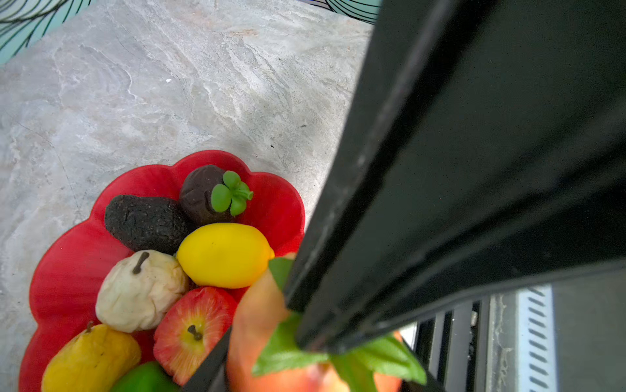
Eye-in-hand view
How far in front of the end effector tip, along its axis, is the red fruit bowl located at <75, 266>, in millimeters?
92 mm.
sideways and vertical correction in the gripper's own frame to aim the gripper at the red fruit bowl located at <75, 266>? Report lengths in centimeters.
Go 21.6 cm to the left and 5.4 cm down.
